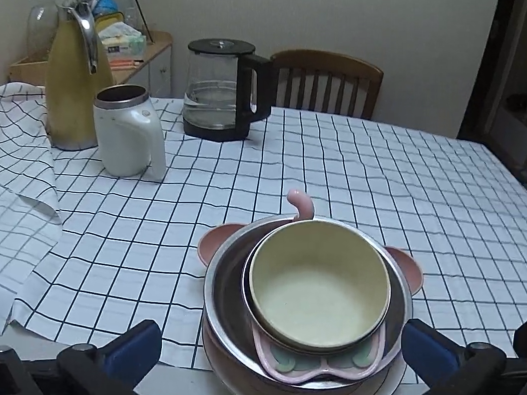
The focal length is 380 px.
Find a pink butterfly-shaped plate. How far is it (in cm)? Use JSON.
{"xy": [316, 363], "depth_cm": 27.4}
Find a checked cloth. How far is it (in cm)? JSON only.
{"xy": [336, 181], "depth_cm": 65.0}
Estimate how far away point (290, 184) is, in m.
0.622
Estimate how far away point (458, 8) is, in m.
1.210
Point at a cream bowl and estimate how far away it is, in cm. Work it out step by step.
Location: (319, 288)
Edge pixels: (248, 270), (388, 303)
Size in the image = √((388 − 248)² + (303 − 270)²) = 144 px
Real size ≈ 11.5 cm
Distance = focal length × real size / size in the image = 380 × 11.5 / 144 = 30.3 cm
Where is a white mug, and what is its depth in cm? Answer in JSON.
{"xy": [129, 133], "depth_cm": 51.5}
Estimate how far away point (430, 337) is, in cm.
11.6
